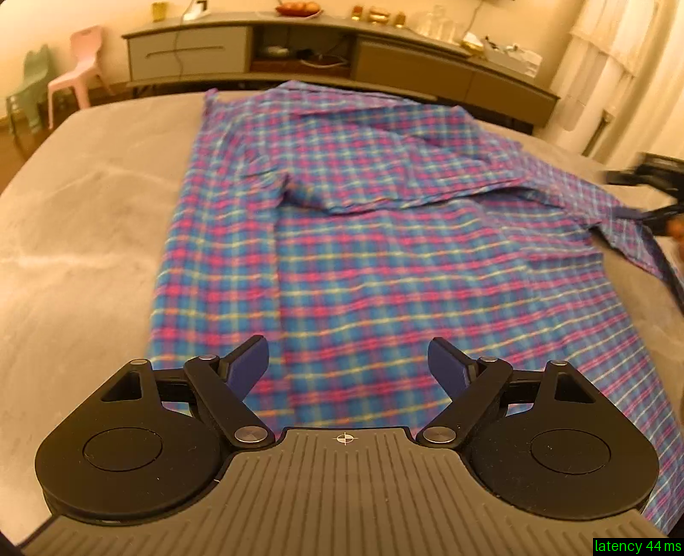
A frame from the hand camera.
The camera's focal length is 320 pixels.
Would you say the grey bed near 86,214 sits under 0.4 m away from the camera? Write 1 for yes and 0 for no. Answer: 1
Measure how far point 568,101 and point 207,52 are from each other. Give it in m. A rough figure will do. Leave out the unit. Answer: 1.94
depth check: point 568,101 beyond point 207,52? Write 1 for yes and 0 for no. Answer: 1
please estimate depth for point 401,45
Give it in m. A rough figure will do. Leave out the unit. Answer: 1.19
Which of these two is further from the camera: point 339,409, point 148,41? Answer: point 148,41
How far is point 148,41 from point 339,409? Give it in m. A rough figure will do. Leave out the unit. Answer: 1.71
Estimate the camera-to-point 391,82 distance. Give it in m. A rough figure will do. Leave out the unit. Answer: 1.34
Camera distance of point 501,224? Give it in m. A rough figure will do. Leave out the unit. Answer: 0.29
